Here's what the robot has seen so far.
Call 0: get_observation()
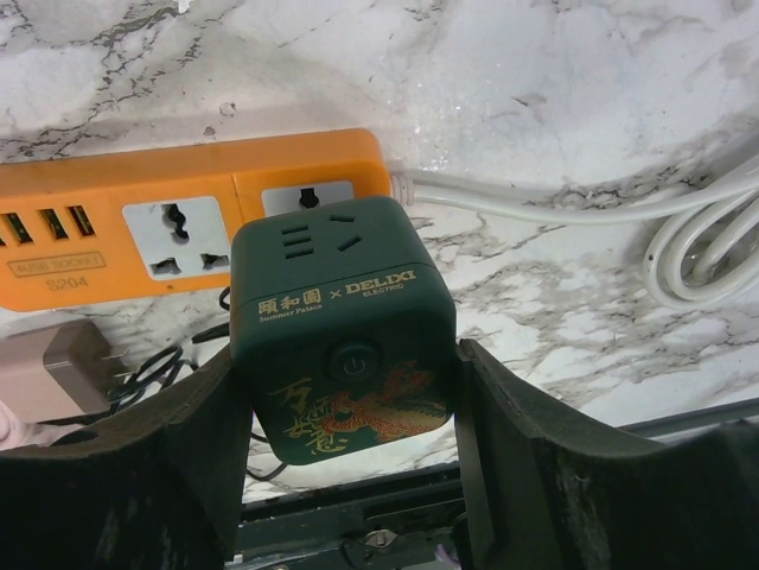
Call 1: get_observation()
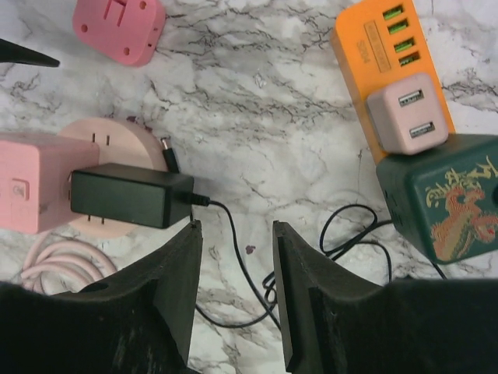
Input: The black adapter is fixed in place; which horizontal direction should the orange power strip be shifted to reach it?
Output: left
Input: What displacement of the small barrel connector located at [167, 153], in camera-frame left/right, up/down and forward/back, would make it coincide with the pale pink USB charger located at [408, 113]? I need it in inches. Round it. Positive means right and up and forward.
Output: (+6, +0, -4)
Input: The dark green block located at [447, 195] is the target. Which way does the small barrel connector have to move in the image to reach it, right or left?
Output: right
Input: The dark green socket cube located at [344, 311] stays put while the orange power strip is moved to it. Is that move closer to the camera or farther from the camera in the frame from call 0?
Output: closer
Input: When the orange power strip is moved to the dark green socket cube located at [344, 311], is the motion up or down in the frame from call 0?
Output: down
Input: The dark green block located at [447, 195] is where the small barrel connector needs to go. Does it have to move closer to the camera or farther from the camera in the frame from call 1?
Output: closer
